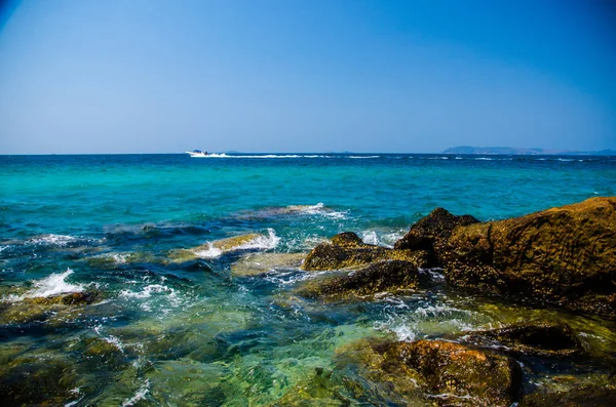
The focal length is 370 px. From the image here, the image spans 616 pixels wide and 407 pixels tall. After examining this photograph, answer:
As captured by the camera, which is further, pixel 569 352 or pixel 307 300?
pixel 307 300

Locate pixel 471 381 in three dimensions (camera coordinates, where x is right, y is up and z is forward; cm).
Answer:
(205, -224, 467)

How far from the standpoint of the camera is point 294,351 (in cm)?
606

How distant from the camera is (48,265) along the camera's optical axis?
10594 mm

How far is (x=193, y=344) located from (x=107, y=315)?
7.65ft

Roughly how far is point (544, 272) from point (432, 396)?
4.66 meters

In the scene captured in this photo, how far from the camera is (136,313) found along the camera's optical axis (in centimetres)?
751

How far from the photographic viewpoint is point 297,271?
1022 centimetres

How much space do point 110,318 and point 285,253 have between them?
569cm

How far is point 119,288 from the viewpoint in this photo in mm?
8875

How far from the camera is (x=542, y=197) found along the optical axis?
26016 millimetres

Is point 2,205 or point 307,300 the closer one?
point 307,300

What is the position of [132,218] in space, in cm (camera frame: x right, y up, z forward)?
(-871, -77, 1855)

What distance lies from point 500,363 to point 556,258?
12.8ft

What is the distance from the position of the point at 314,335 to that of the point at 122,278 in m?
5.80

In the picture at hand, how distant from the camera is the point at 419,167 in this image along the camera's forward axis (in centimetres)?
6419

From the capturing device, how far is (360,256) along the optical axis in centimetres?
1014

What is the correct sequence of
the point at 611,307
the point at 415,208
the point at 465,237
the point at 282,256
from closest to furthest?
the point at 611,307, the point at 465,237, the point at 282,256, the point at 415,208

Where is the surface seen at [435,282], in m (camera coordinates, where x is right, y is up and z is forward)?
(3.11, -1.92, 9.07)

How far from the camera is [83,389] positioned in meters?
4.98

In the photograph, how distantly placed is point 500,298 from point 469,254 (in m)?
1.24

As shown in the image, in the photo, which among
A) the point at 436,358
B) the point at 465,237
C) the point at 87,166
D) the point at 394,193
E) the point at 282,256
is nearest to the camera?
the point at 436,358
